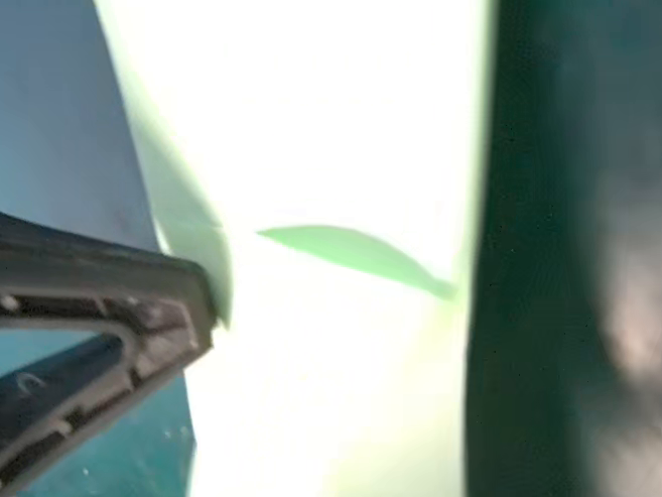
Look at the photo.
farther from camera: the surface at (467, 235) or the surface at (367, 382)? surface at (367, 382)
How far apart are the surface at (629, 373) and the surface at (400, 71) in real space, point to point? [cm] 4.0
How far do you reckon the surface at (103, 313) is from the surface at (367, 382)? [cm] 5.0
Could you estimate how far the surface at (419, 160) is from the camera? [cm] 8.2
Which is farther out, the surface at (103, 313) or the surface at (629, 373)? surface at (103, 313)
What's the distance to the surface at (206, 412) from the camera position? [cm] 14.6
What is the distance between the surface at (419, 160) and the surface at (206, 412), measured point to point? [cm] 8.6
Give me the range from the camera to the surface at (400, 71). [cm] 8.0
